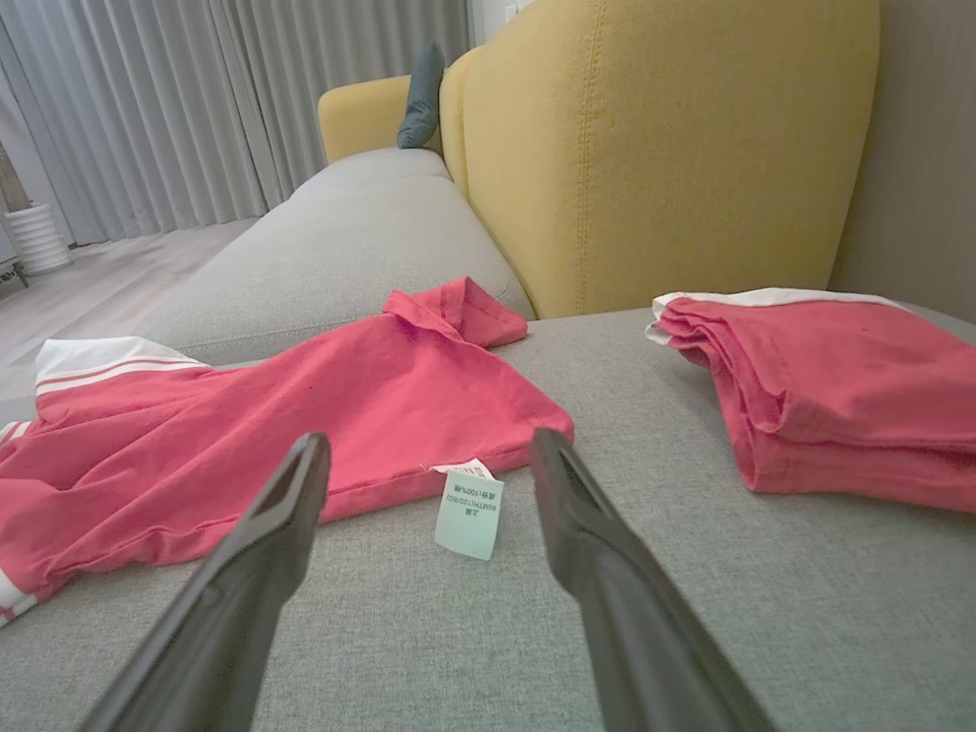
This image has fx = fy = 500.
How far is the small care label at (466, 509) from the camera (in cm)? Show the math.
Actual span ≈ 2.6 cm
Edges: (439, 509), (501, 510)
Span in pixels = √((501 - 439)² + (510 - 509)²) = 62 px
Distance = focal length · actual span / span in pixels = 500 · 2.6 / 62 = 21.0 cm
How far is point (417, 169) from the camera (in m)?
1.73
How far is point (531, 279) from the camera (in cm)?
66.7
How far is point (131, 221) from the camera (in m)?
3.64
